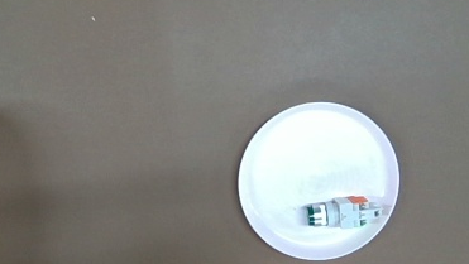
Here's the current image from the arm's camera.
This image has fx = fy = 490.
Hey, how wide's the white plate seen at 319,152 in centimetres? Roughly 18.5 centimetres.
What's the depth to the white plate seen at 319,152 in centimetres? Its depth is about 57.4 centimetres.
